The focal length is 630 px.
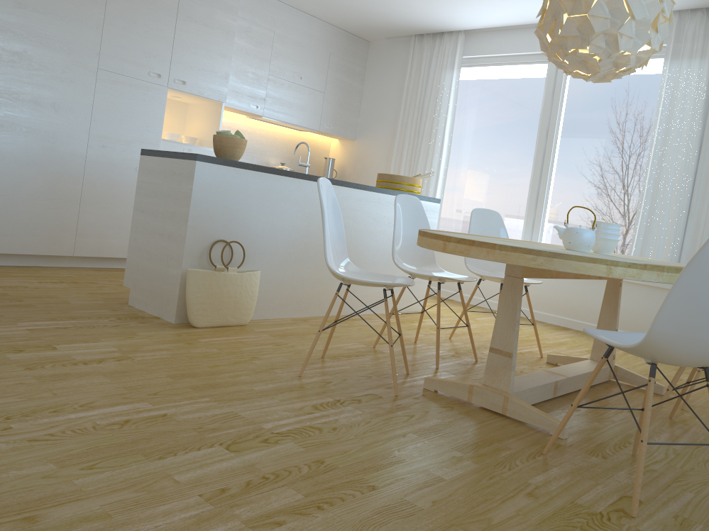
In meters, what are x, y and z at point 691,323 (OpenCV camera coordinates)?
(1.00, 0.17, 1.87)

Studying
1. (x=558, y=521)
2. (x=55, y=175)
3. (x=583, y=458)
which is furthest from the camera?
(x=55, y=175)

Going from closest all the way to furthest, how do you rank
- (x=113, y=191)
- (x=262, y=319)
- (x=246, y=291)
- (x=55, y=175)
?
1. (x=246, y=291)
2. (x=262, y=319)
3. (x=55, y=175)
4. (x=113, y=191)

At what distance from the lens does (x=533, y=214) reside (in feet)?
19.2

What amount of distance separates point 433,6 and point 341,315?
305cm

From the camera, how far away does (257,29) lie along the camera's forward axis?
596 centimetres

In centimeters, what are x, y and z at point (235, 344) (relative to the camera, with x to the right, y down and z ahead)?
(-61, 40, 323)

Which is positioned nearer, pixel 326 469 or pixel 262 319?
pixel 326 469

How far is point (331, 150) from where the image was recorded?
750 centimetres

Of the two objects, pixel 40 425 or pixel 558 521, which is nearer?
pixel 558 521

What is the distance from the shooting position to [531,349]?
4.26 metres

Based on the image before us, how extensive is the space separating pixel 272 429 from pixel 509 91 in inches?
191

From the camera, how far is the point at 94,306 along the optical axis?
365 centimetres

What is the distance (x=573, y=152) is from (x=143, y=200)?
3.79 meters

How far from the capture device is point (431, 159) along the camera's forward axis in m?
6.41

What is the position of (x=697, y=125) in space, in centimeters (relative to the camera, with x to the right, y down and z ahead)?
(265, -109, 478)

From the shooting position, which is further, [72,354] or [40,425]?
[72,354]

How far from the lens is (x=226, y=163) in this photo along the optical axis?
141 inches

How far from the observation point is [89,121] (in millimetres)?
4742

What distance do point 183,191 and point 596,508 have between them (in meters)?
2.57

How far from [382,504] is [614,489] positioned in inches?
33.1

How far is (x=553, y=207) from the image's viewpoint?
574cm

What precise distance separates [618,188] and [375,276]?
322cm
